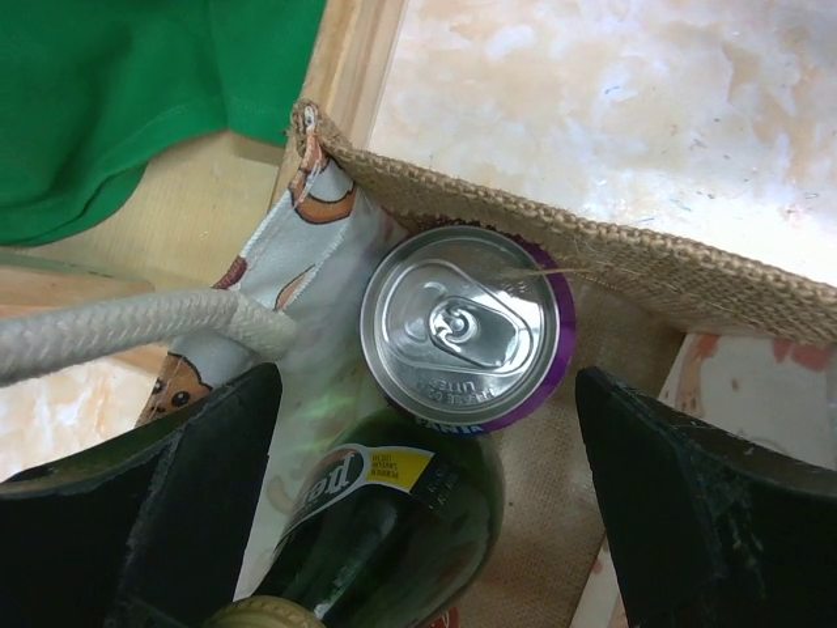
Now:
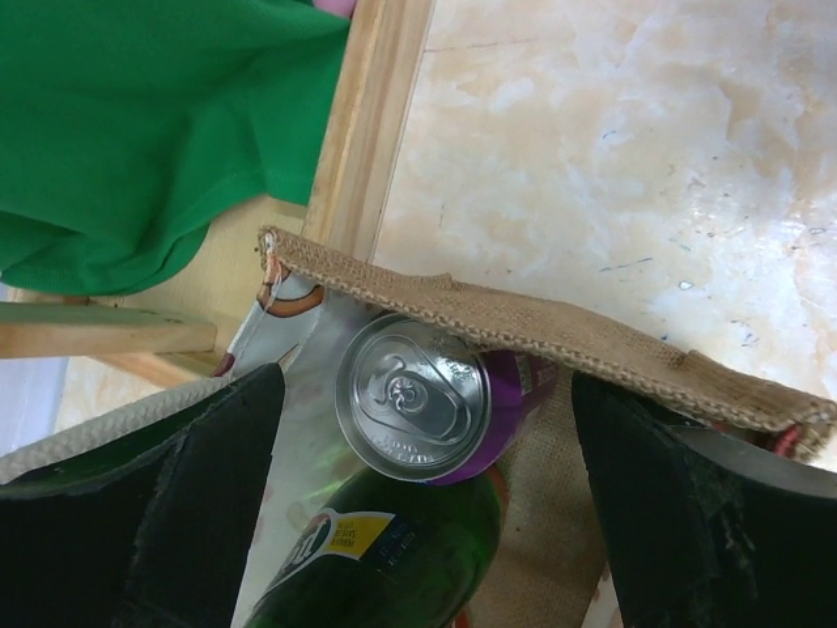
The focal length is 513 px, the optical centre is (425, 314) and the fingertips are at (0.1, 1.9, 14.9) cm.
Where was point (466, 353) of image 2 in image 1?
[529, 277]
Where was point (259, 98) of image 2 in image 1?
[223, 15]
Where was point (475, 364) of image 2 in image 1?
[539, 288]
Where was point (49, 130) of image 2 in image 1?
out of view
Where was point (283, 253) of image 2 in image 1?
[325, 134]
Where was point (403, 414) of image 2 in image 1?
[448, 345]
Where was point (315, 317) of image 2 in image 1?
[340, 233]
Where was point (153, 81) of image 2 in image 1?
out of view
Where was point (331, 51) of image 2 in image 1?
out of view
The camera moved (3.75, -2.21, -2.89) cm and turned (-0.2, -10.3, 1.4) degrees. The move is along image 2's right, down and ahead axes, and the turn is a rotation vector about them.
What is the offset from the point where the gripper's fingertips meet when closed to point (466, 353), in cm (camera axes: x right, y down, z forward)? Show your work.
In image 1: (529, 277)
Lens distortion: small
Corrected for the turn = (529, 277) rotated by (0.2, 10.3, -1.4) degrees = (629, 269)
Parallax in x = 629 - 466 = 163 px
Pixels from centre = 629 - 425 = 204 px
Depth = (focal length * move right - pixels from centre * move ahead) / parallax = (513 * 3.75 - 204 * (-2.89)) / 163 = (1923.75 - (-589.56)) / 163 = 2513.31 / 163 = 15.4 cm
Right of the camera = (x - centre x) * depth / focal length = (466 - 425) * 15.4 / 513 = 1.2 cm
Down from the camera = (y - centre y) * depth / focal length = (353 - 314) * 15.4 / 513 = 1.2 cm
Offset = (right, down, depth) - fingertips = (1.2, 1.2, 15.4) - (0.1, 1.9, 14.9) = (1.1, -0.7, 0.5) cm
Would the fingertips close on that exact spot? maybe
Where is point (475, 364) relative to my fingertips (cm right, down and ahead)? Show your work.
In image 1: (539, 288)
Lens distortion: small
Corrected for the turn = (539, 288) rotated by (0.2, 10.3, -1.4) degrees = (640, 280)
Parallax in x = 640 - 475 = 165 px
Pixels from centre = 640 - 425 = 215 px
Depth = (focal length * move right - pixels from centre * move ahead) / parallax = (513 * 3.75 - 215 * (-2.89)) / 165 = (1923.75 - (-621.35)) / 165 = 2545.1 / 165 = 15.4 cm
Right of the camera = (x - centre x) * depth / focal length = (475 - 425) * 15.4 / 513 = 1.5 cm
Down from the camera = (y - centre y) * depth / focal length = (364 - 314) * 15.4 / 513 = 1.5 cm
Offset = (right, down, depth) - fingertips = (1.5, 1.5, 15.4) - (0.1, 1.9, 14.9) = (1.4, -0.4, 0.5) cm
Would the fingertips close on that exact spot? maybe
